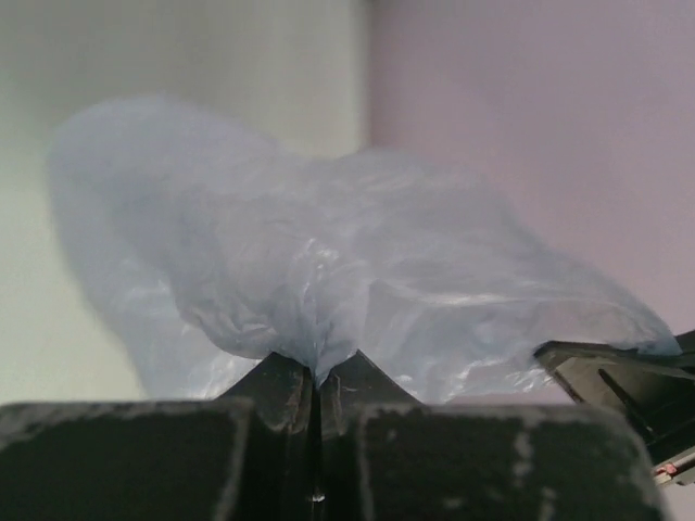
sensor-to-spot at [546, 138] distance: 70.5 centimeters
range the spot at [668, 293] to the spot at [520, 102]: 33.9 centimeters
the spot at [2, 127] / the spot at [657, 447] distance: 52.1 centimeters
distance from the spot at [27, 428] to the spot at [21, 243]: 42.9 centimeters
